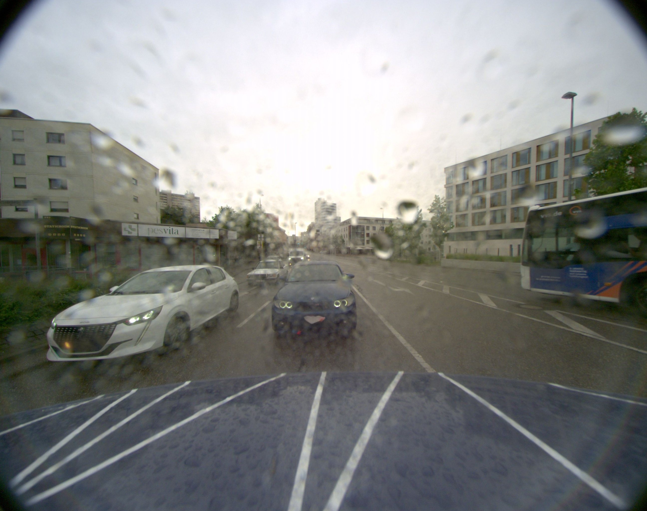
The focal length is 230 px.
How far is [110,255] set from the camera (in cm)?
1570

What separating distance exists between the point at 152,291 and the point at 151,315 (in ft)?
6.37

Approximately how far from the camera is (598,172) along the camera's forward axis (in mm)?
11483

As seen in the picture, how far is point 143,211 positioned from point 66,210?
10263mm

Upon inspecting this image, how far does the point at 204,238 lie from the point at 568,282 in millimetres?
21272

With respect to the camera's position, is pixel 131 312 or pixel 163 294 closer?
pixel 131 312

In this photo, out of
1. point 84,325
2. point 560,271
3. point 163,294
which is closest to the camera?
point 84,325

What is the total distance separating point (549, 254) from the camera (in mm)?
6446

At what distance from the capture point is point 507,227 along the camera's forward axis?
137ft

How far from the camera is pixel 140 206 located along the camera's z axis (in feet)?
122

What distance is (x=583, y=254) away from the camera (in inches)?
237

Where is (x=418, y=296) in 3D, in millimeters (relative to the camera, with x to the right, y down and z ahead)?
(3619, 1463, 8724)

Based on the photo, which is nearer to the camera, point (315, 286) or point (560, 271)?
point (315, 286)

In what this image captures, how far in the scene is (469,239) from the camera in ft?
156

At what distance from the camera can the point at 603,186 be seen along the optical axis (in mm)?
10870

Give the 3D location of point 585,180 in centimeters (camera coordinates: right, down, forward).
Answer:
(1335, -399, 1165)

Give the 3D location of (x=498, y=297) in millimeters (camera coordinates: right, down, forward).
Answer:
(6291, 1430, 8220)

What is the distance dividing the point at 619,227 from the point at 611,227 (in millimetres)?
110

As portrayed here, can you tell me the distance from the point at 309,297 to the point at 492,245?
168 feet

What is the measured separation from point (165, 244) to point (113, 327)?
17.5 metres

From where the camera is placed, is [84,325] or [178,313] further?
[178,313]

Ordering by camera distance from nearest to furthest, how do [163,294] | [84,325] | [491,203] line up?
1. [84,325]
2. [163,294]
3. [491,203]

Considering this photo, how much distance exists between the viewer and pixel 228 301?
607 cm
